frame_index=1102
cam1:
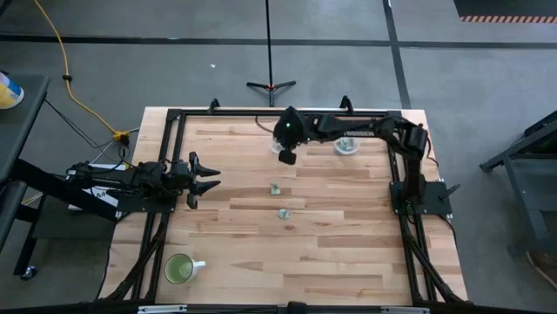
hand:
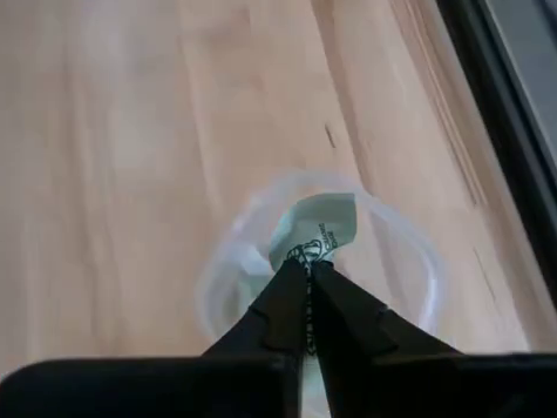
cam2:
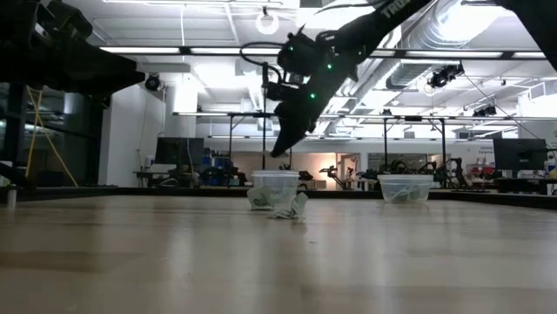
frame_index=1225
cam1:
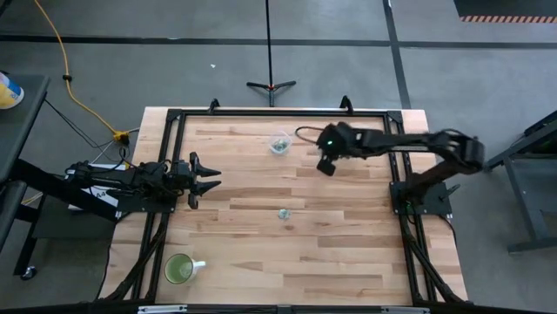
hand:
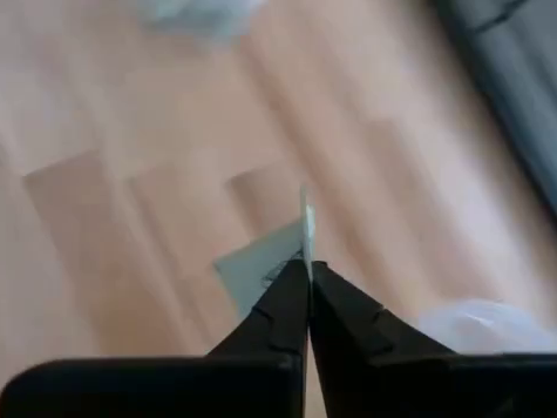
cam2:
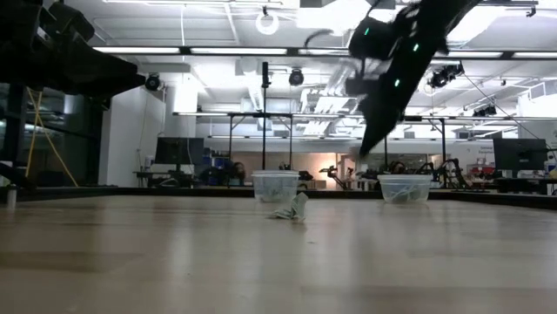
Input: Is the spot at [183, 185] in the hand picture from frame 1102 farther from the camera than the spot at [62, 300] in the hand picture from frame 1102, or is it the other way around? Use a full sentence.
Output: Of the spot at [183, 185] in the hand picture from frame 1102 and the spot at [62, 300] in the hand picture from frame 1102, the one with the larger depth is the spot at [183, 185] in the hand picture from frame 1102.
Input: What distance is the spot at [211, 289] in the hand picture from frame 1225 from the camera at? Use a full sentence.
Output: The distance between the camera and the spot at [211, 289] in the hand picture from frame 1225 comes out to 7.3 inches.
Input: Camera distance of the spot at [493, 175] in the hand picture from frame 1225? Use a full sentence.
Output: The spot at [493, 175] in the hand picture from frame 1225 appears at a camera distance of 9.4 inches.
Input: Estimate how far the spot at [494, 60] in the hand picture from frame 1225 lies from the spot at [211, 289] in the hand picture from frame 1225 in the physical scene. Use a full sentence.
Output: The 3D distance between the spot at [211, 289] in the hand picture from frame 1225 and the spot at [494, 60] in the hand picture from frame 1225 comes to 9.1 inches.
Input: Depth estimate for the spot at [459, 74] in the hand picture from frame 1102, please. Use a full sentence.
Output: Relative to the camera, the spot at [459, 74] in the hand picture from frame 1102 sits at a depth of 10.3 inches.
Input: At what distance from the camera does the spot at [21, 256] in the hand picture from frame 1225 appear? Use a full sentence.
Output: Seen from the camera, the spot at [21, 256] in the hand picture from frame 1225 lies at a depth of 6.6 inches.
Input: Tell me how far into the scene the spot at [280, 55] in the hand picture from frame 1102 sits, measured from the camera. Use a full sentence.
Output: In camera coordinates, the spot at [280, 55] in the hand picture from frame 1102 has a depth of 9.3 inches.
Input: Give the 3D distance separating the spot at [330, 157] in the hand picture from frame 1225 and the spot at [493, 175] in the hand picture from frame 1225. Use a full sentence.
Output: The spot at [330, 157] in the hand picture from frame 1225 and the spot at [493, 175] in the hand picture from frame 1225 are 4.3 inches apart.
